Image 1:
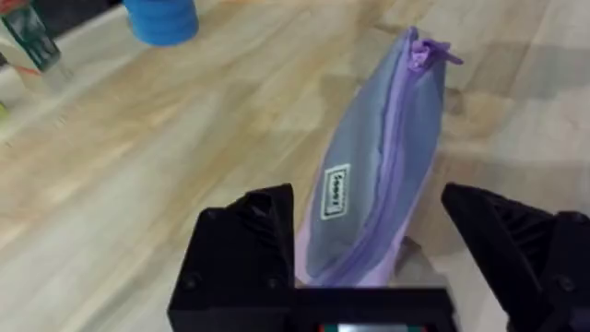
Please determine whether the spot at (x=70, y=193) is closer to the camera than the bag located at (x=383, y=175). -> No
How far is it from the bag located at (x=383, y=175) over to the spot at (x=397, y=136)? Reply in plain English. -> The direct distance between the bag located at (x=383, y=175) and the spot at (x=397, y=136) works out to 26 mm.
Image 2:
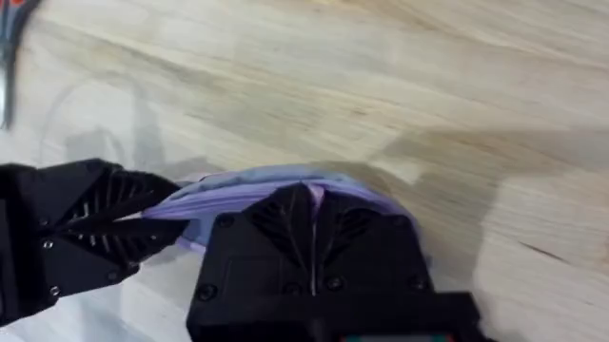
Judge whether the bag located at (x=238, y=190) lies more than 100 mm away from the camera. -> Yes
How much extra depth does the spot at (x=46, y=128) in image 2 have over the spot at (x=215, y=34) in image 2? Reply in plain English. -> Seen from the camera, the spot at (x=46, y=128) in image 2 lies further off than the spot at (x=215, y=34) in image 2 by about 65 mm.
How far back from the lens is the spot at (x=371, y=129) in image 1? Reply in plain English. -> Seen from the camera, the spot at (x=371, y=129) in image 1 lies at a depth of 207 mm.
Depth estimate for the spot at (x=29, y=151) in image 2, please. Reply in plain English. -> The spot at (x=29, y=151) in image 2 appears at a camera distance of 420 mm.
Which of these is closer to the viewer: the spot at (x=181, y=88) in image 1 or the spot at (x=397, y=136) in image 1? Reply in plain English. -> Of the spot at (x=397, y=136) in image 1 and the spot at (x=181, y=88) in image 1, the one nearer the lens is the spot at (x=397, y=136) in image 1.
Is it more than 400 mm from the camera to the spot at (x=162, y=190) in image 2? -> No
